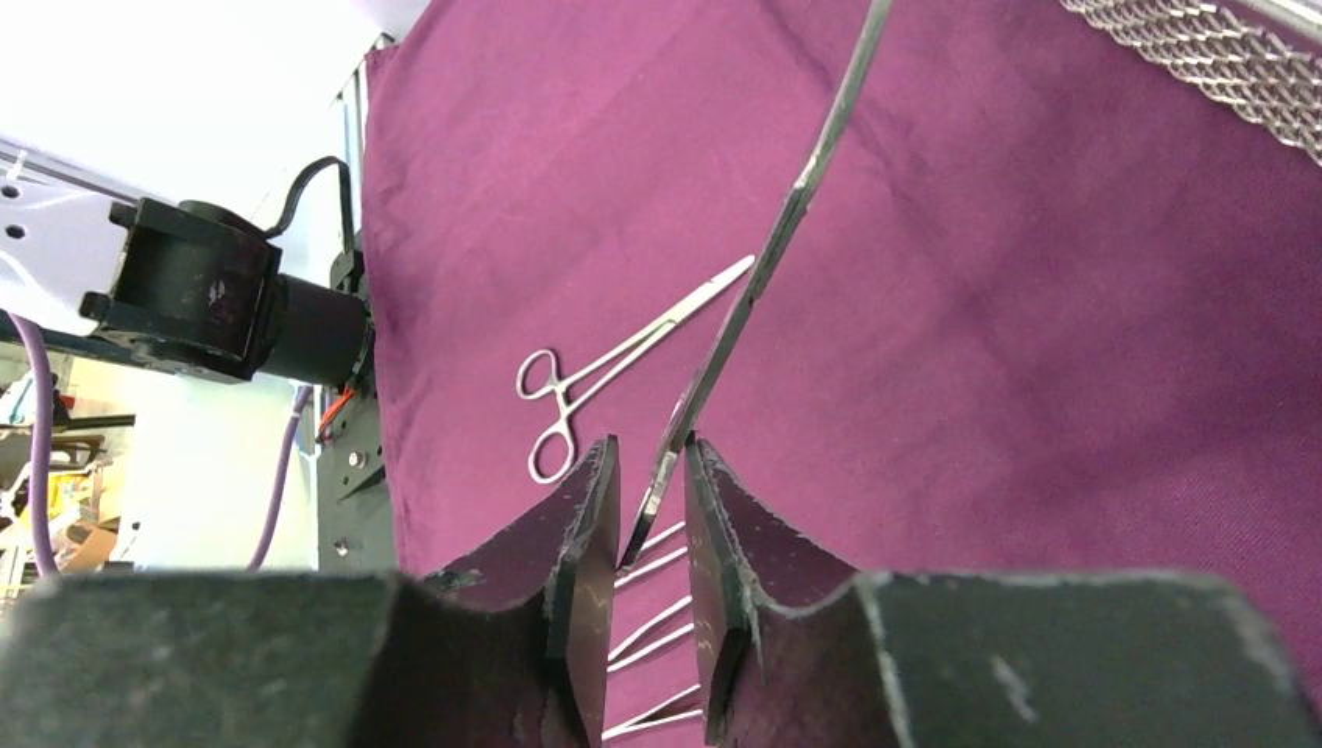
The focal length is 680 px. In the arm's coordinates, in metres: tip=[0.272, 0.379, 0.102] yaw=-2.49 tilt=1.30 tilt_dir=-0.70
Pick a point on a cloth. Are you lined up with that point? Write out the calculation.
Cloth: at (1017, 396)
Spot straight below the gripper: (825, 501)
Error right in the image: about 0.060 m
Error up in the image: about 0.023 m
Image right, in the arm's axes = (cos(yaw), sin(yaw)) = (cos(-2.49), sin(-2.49)) = (-0.795, -0.606)
Image up, in the arm's axes = (-sin(yaw), cos(yaw)) = (0.606, -0.795)
Move = error right * image right + error up * image up = 0.060 * (-0.795, -0.606) + 0.023 * (0.606, -0.795) = (-0.034, -0.055) m
New position = tip + move = (0.272, 0.379) + (-0.034, -0.055) = (0.238, 0.324) m
Length of the move = sqrt((-0.034)^2 + (-0.055)^2) = 0.065 m
Lined up (within 0.02 m)? 0.065 >= 0.02, so no
